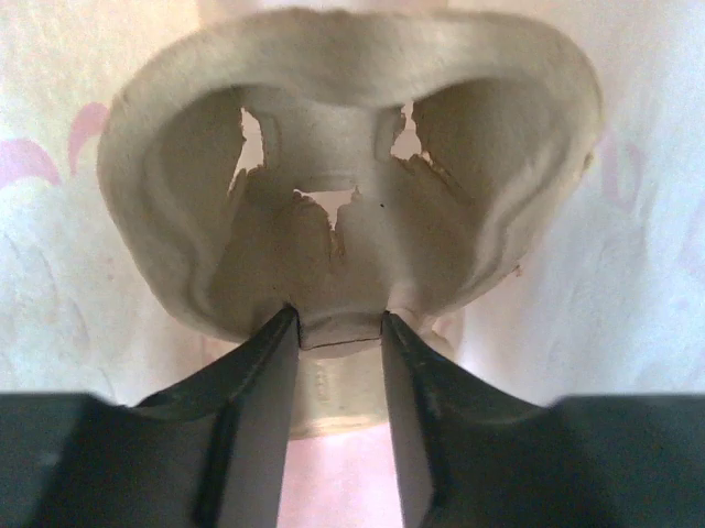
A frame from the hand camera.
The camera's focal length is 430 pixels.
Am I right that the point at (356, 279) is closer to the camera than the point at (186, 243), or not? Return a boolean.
False
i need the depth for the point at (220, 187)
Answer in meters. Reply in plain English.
0.114 meters, roughly.
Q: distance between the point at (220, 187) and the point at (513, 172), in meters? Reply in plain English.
That's roughly 0.075 meters.
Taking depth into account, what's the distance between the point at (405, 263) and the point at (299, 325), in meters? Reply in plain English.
About 0.041 meters.
